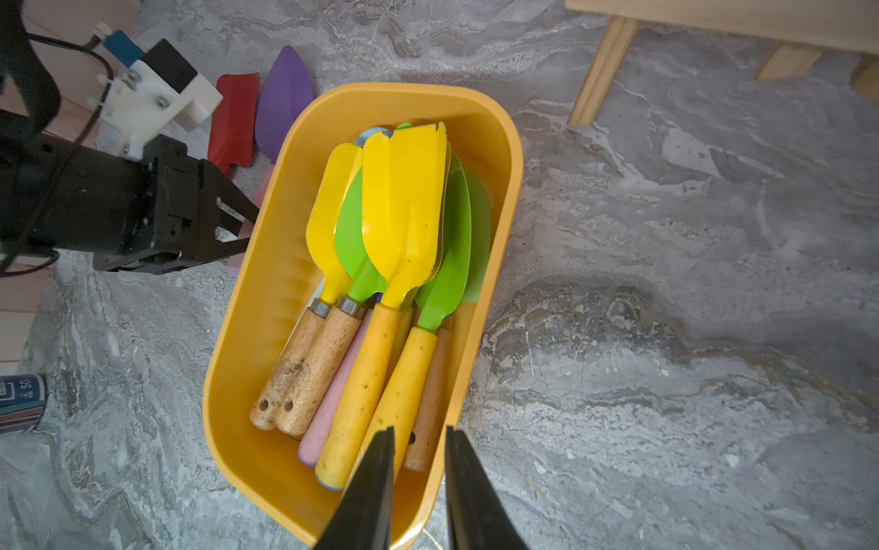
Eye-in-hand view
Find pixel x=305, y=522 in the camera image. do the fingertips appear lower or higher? higher
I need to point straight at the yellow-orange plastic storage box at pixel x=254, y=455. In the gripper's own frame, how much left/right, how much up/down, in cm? left by 10.8 cm, down by 9.9 cm
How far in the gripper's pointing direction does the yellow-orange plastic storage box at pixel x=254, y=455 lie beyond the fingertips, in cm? 6.4 cm
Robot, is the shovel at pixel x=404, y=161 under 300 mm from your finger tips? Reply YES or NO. YES
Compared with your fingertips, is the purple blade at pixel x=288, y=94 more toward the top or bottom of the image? top
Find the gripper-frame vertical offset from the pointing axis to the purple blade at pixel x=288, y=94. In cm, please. up by 9.8 cm
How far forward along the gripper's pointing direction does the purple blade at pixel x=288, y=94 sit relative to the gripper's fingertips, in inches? 10.9 in
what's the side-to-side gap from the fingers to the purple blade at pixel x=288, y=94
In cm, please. left by 13.3 cm
